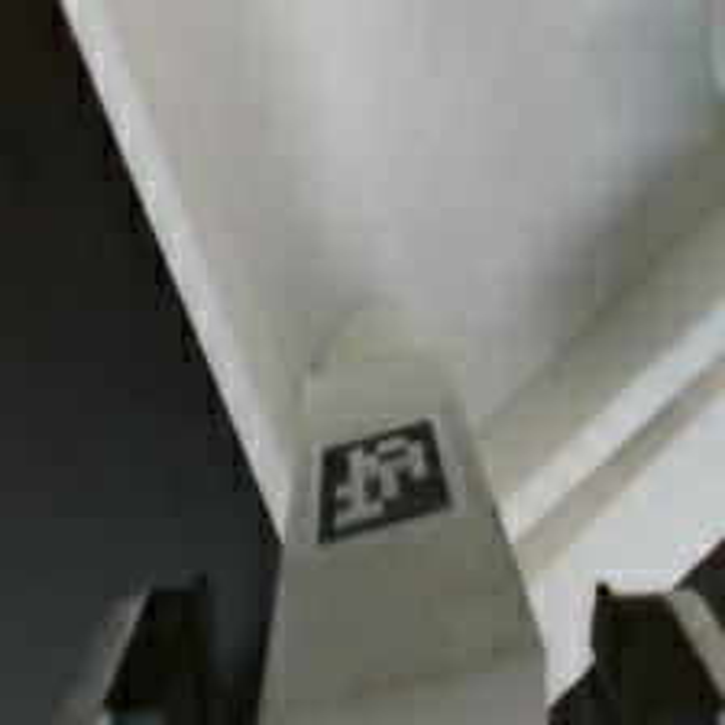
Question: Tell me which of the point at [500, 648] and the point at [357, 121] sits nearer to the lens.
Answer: The point at [500, 648].

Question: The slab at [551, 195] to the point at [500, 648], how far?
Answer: About 9.5 cm.

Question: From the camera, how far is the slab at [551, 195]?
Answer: About 13.6 cm.

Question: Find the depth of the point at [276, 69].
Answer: About 12.9 cm.

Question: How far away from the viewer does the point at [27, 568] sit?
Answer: About 15.2 cm.

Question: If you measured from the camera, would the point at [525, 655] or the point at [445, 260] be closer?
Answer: The point at [525, 655].

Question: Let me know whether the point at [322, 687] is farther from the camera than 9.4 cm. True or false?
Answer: False.

